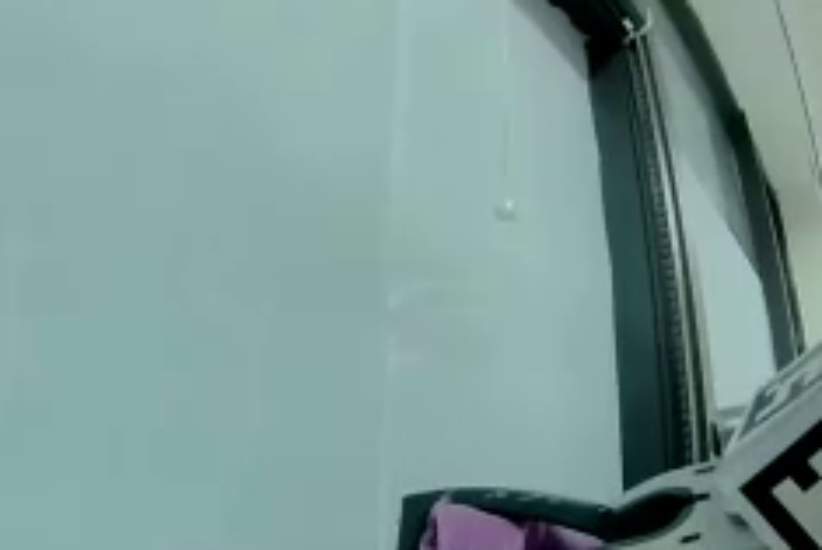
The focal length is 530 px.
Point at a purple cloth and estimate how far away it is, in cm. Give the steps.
Position in the image: (456, 530)
Edges: (424, 534), (585, 534)
Apparent span = 585 - 424 = 161 px
Physical span ≈ 8.3 cm
Depth = focal length × physical span / apparent span = 530 × 8.3 / 161 = 27.3 cm
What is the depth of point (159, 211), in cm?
24.0
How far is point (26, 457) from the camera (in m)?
0.18
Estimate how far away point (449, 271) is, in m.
0.41
